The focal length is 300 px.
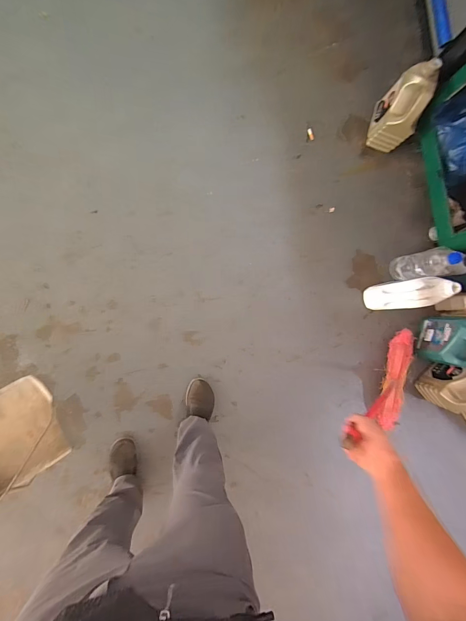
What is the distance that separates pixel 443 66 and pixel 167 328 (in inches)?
54.99

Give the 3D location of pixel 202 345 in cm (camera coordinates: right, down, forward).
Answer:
(-12.2, 14.0, 121.5)

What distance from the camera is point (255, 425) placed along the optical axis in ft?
4.139

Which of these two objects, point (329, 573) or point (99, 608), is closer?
point (99, 608)

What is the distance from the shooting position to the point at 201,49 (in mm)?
1082

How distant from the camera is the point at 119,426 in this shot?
45.30 inches

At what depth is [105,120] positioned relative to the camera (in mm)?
1066

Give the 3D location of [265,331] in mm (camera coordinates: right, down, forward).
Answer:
(134, 87, 1237)

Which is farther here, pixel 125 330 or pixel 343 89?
pixel 343 89

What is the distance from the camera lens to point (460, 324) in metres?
1.143

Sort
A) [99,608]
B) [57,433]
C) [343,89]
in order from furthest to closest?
[343,89] → [57,433] → [99,608]

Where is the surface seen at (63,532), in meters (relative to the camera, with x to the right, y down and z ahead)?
(-0.636, 0.832, 1.132)

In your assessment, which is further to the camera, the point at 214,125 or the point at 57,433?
the point at 214,125

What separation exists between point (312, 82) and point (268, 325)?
106.8 cm

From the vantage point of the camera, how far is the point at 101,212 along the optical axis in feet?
3.725

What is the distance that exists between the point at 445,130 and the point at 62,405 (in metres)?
1.797

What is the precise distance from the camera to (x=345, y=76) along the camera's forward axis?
4.419 ft

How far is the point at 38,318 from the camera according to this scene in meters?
1.132

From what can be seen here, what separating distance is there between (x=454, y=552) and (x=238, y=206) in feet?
3.751

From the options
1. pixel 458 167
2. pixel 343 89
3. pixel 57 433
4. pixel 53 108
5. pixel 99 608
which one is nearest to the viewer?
pixel 99 608

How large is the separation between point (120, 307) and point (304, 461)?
0.984 meters

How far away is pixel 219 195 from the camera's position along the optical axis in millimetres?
1208

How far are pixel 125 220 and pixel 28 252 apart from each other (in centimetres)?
37.5
